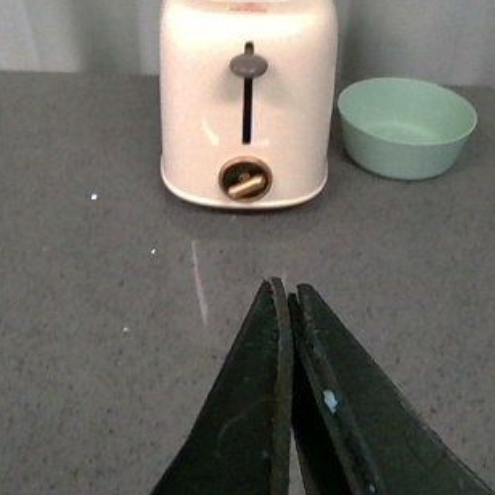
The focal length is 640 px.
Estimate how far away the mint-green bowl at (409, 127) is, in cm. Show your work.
Actual size ≈ 11.6 cm
Opposite edges: (343, 128), (473, 128)
Apparent size = 473 − 343 = 130 px
Distance from the camera = focal length × actual size ÷ apparent size = 640 × 11.6 ÷ 130 = 57.1 cm
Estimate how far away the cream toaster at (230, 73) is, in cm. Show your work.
Actual size ≈ 12.2 cm
Opposite edges: (161, 73), (335, 73)
Apparent size = 335 − 161 = 174 px
Distance from the camera = focal length × actual size ÷ apparent size = 640 × 12.2 ÷ 174 = 44.9 cm
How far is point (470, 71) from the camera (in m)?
0.715
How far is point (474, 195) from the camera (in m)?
0.539
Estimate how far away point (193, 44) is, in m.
0.430
